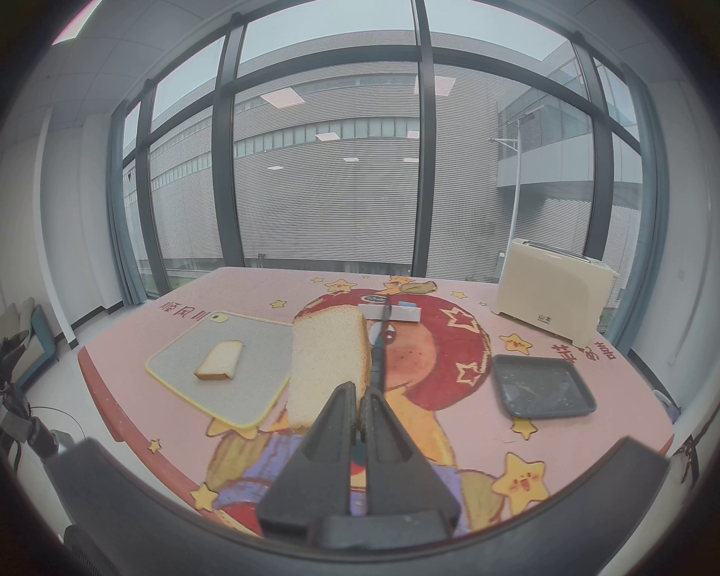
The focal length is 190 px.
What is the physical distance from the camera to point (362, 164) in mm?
1109

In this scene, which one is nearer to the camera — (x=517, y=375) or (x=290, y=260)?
(x=517, y=375)

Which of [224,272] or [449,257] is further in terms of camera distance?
[449,257]

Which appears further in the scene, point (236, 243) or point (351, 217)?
point (236, 243)

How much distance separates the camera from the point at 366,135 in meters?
1.02

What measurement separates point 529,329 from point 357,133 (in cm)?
132.1

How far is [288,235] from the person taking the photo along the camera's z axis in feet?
4.57

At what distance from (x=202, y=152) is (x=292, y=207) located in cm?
106.7

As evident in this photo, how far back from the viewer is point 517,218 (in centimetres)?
100.4

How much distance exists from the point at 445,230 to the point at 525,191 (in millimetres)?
618

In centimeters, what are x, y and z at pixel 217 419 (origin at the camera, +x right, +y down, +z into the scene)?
(-15.8, 14.7, 16.3)

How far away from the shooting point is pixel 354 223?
50.19 inches

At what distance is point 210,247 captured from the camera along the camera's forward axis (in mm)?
1551

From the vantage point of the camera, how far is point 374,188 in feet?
3.80

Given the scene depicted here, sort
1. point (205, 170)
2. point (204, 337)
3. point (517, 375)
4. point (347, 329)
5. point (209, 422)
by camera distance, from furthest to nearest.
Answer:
1. point (205, 170)
2. point (204, 337)
3. point (517, 375)
4. point (209, 422)
5. point (347, 329)

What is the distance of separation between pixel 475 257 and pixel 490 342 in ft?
3.50

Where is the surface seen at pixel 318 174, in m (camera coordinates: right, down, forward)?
(-0.270, -0.755, 1.178)

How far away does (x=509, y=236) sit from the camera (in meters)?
1.06

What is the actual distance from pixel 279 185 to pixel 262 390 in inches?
56.13

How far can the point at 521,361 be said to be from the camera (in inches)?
8.78

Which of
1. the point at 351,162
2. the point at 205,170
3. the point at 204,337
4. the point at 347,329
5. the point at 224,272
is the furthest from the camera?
the point at 205,170

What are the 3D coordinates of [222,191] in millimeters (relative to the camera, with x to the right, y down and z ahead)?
(-1034, -733, 1206)

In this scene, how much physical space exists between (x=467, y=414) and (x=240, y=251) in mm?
1755
